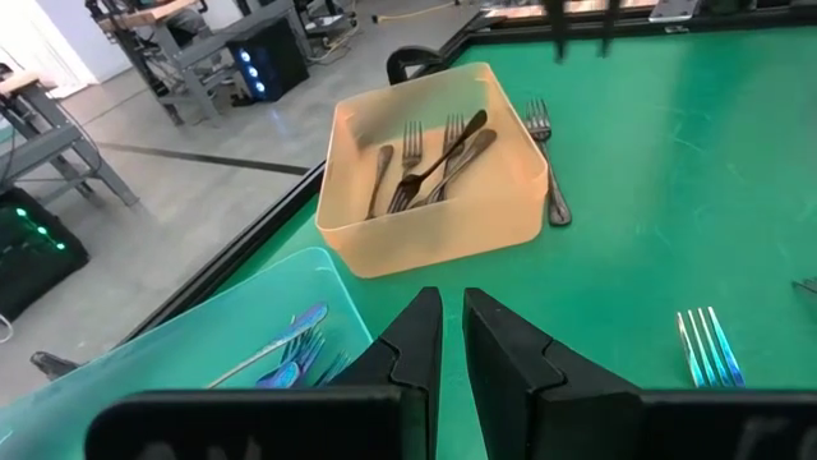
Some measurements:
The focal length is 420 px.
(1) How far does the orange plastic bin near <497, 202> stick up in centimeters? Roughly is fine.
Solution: It's 6 cm tall.
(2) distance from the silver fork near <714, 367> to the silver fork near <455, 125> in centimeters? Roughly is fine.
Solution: 35 cm
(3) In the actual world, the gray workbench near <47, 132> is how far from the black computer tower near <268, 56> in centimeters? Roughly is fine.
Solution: Looks like 151 cm.
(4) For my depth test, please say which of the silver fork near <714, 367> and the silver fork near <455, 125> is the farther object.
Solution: The silver fork near <455, 125> is deeper.
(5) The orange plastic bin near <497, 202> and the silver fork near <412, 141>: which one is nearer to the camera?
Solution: That's the orange plastic bin.
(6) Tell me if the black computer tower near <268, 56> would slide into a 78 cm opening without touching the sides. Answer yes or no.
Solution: Yes.
